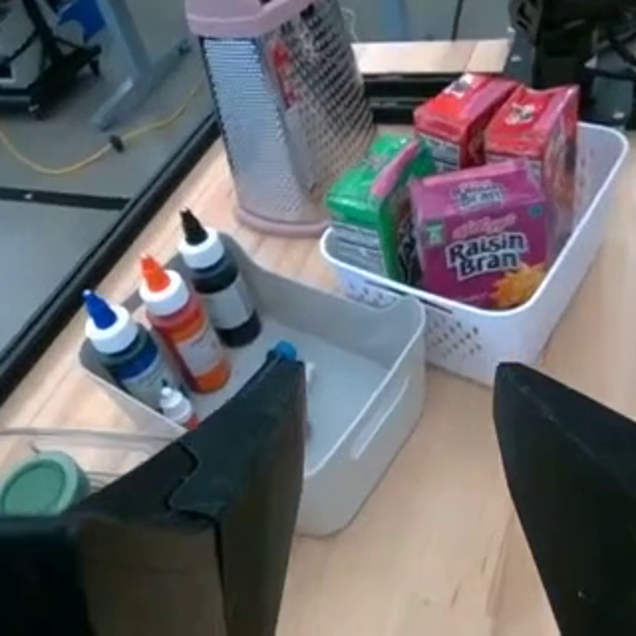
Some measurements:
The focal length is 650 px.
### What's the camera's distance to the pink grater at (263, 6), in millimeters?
464 millimeters

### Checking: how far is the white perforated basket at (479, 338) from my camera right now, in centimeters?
38.3 centimeters

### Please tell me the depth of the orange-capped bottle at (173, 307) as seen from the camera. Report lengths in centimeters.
40.8 centimeters

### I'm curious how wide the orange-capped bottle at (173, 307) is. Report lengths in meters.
0.032 meters

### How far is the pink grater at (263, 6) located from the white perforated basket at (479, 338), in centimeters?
28.3 centimeters

